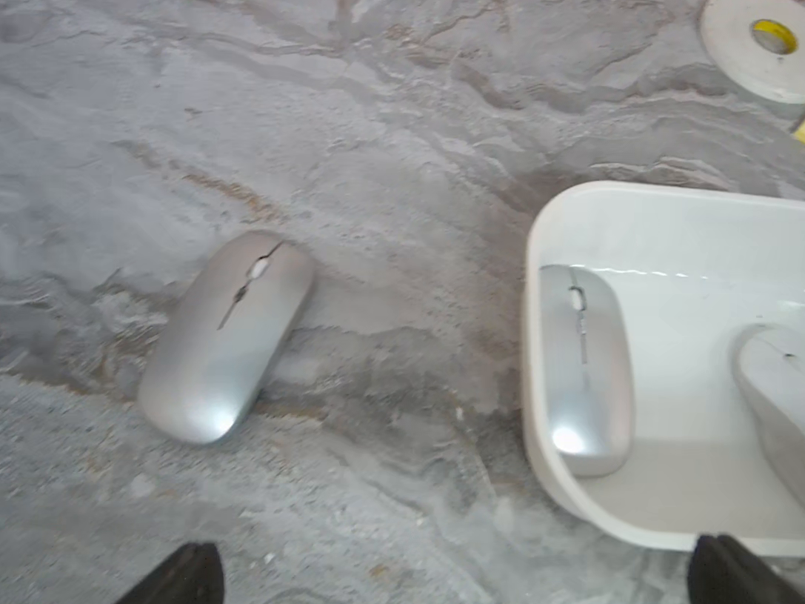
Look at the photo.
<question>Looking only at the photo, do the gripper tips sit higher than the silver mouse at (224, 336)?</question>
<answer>No.</answer>
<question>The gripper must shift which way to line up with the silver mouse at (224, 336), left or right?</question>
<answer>My answer: left.</answer>
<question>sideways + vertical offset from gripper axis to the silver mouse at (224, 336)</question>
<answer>The gripper should go 4.5 in left and 1.9 in down.</answer>
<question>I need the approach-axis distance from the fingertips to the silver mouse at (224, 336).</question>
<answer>5.7 in in the pointing direction.</answer>
